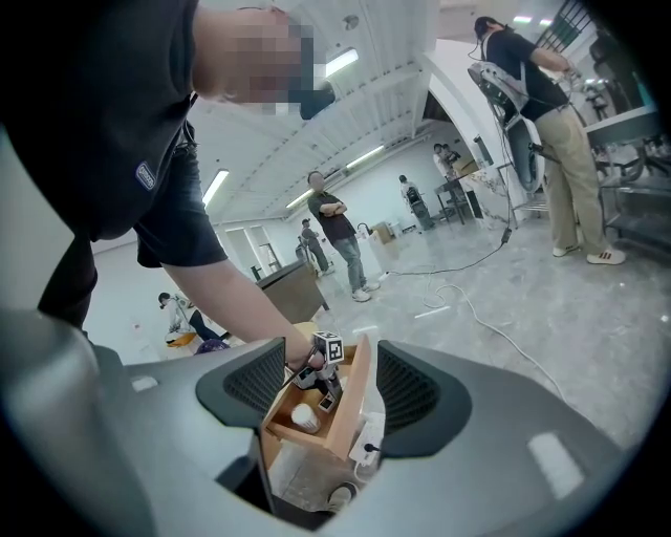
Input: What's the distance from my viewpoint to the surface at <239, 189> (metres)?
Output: 3.079 metres
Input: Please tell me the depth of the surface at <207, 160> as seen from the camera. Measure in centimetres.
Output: 178.5 centimetres
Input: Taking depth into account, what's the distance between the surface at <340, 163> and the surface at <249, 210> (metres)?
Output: 2.980 metres
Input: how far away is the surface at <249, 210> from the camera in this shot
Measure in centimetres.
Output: 428.1 centimetres
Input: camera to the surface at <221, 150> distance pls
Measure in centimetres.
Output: 178.8 centimetres
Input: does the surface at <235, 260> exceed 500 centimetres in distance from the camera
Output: no
